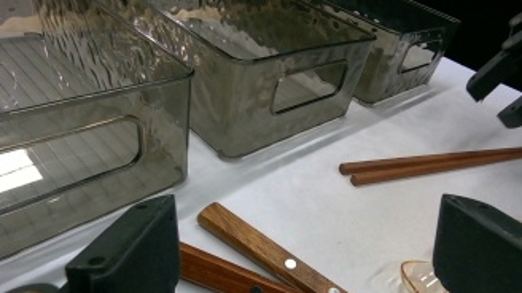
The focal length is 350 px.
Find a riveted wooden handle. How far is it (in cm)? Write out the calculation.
Pixel: (217, 218)
Edge pixels: (269, 270), (284, 249)
Size in pixels = sqrt((284 - 269)**2 + (270 - 249)**2) = 26 px
Real size ~ 1.4 cm
Depth = focal length * real size / size in pixels = 350 * 1.4 / 26 = 18.8 cm
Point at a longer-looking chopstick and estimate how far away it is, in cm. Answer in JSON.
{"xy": [368, 177], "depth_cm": 26.3}
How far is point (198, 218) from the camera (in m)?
0.200
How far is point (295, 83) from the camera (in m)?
0.272
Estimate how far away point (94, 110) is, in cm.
15.0
